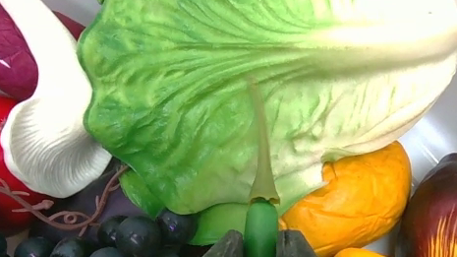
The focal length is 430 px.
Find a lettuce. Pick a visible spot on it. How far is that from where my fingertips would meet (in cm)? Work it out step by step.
Where the fingertips would meet: at (258, 238), depth: about 14.9 cm
Lettuce: at (317, 22), depth: about 16.6 cm
Forward = object depth - fingertip depth = 16.6 - 14.9 = 1.7 cm
Right of the fingertips: about 2.2 cm
Down from the fingertips: about -8.2 cm
Straight-line distance = sqrt(forward^2 + right^2 + down^2) = sqrt(1.7^2 + 2.2^2 + (-8.2)^2) = 8.7 cm
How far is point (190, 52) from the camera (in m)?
0.165
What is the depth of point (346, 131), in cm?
18.8
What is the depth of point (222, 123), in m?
0.172
